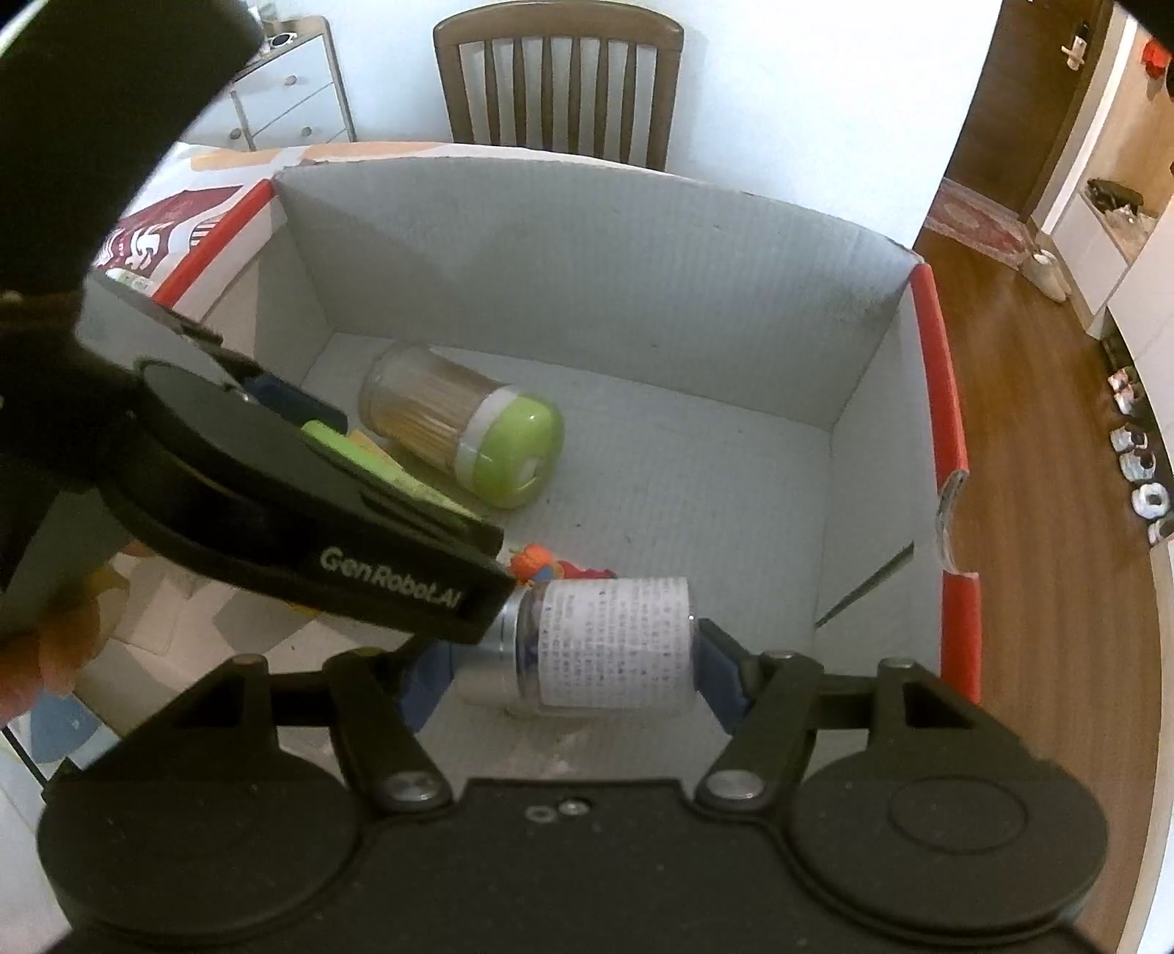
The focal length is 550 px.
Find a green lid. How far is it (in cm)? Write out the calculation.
Position in the image: (519, 448)
Edge pixels: (490, 504), (545, 402)
Size in pixels = √((545 - 490)² + (504 - 402)²) = 116 px
Actual size ≈ 4.3 cm
Depth = focal length · actual size / size in pixels = 550 · 4.3 / 116 = 20.4 cm
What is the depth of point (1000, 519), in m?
1.054
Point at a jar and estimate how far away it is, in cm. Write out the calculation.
Position in the image: (569, 647)
Edge pixels: (454, 650), (695, 645)
Size in pixels = √((695 - 454)² + (650 - 645)²) = 241 px
Actual size ≈ 5.6 cm
Depth = focal length · actual size / size in pixels = 550 · 5.6 / 241 = 12.8 cm
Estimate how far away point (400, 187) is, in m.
0.189
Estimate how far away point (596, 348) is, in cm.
24.4
